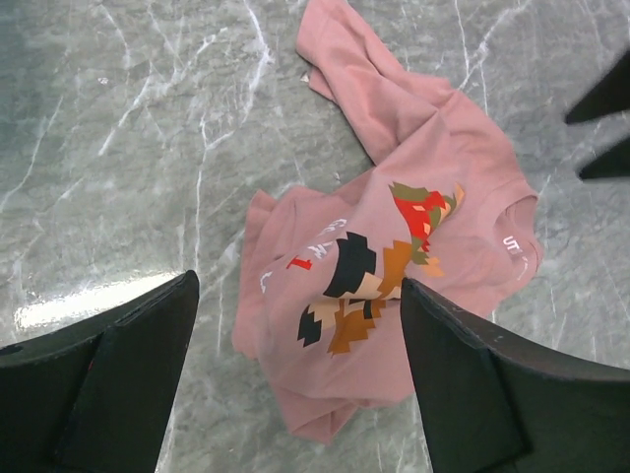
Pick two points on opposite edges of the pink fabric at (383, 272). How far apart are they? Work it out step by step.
Real size ≈ 33.9 cm
Endpoints: (339, 429), (438, 78)
Size in the image = √((438 − 339)² + (429 − 78)²) = 365 px
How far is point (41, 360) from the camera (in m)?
0.068
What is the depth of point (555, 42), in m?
0.489
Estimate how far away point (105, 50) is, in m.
0.325
